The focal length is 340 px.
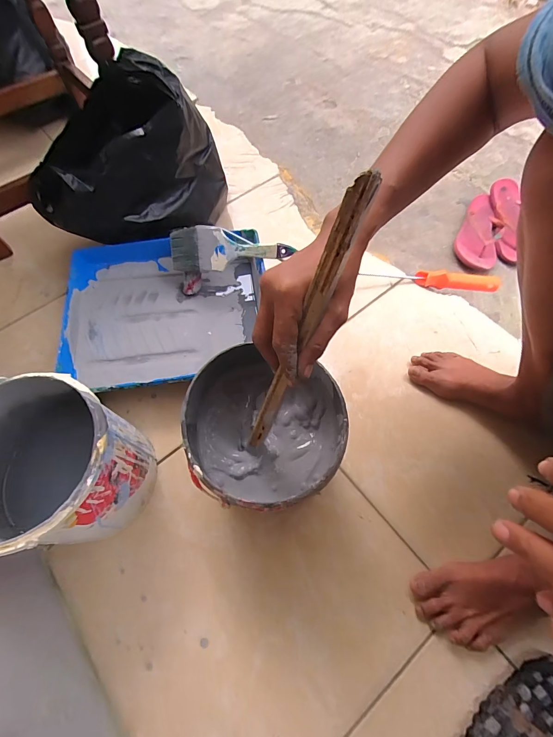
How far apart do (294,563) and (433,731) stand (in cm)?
22.9

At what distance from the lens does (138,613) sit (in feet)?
1.478

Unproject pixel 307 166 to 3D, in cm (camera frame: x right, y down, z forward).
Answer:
(9.6, -62.7, 105.4)

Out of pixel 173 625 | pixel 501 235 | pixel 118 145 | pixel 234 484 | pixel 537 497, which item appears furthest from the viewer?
pixel 501 235

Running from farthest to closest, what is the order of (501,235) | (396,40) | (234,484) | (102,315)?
(396,40)
(501,235)
(102,315)
(234,484)

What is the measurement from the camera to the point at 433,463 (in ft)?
1.730

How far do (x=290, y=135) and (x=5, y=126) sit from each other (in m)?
0.790

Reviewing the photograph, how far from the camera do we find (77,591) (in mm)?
455

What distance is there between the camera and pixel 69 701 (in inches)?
14.46

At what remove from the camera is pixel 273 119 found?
117.3cm

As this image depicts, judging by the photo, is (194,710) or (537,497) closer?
(537,497)

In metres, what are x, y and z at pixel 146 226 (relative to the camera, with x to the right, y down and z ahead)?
(-0.234, -0.256, 0.611)

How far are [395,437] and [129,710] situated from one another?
19.46 inches

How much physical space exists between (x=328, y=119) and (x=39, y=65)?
83.7cm

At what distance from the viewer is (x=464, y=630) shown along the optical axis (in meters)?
0.414

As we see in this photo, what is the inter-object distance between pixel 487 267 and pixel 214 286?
0.658 metres

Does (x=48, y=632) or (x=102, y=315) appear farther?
(x=102, y=315)

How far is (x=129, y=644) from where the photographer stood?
0.436 metres

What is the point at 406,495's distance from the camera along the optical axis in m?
0.507

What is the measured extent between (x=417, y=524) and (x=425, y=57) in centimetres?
177.8

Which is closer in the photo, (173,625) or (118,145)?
(173,625)

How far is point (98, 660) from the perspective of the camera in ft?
1.405

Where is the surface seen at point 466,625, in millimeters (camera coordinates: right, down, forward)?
(231, 314, 414)
